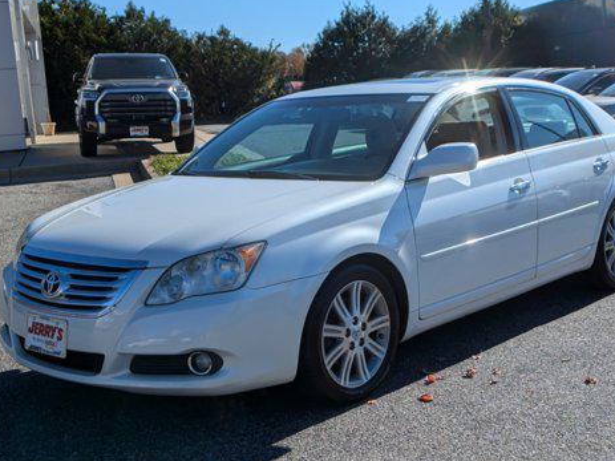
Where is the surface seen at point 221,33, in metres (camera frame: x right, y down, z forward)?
(-3.38, -7.70, 36.06)

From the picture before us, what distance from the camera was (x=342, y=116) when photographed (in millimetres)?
5421

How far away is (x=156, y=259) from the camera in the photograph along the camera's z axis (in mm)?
3957

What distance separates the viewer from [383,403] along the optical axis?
14.5 feet

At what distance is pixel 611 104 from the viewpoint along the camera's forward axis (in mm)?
14530

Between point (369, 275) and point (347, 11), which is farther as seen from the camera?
point (347, 11)

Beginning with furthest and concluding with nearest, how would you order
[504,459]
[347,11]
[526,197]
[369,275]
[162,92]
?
[347,11], [162,92], [526,197], [369,275], [504,459]

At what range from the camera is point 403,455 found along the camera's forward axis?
150 inches

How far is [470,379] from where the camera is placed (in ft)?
15.4

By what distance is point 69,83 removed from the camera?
32.5 metres

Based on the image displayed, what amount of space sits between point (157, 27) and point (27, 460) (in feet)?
109

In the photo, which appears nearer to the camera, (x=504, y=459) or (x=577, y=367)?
(x=504, y=459)

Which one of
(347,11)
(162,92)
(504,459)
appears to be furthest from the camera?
(347,11)

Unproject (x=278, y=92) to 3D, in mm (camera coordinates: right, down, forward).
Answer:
(-1218, -5771, 38371)

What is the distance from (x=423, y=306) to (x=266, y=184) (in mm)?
1044

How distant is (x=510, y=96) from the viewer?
565 cm

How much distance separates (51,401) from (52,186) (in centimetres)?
966

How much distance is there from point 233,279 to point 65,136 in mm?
22258

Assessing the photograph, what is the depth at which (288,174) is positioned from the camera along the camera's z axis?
16.5ft

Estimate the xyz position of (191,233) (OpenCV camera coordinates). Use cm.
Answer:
(-51, 1, 409)

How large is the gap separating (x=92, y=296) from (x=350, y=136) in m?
1.94

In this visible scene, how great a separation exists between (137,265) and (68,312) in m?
0.39
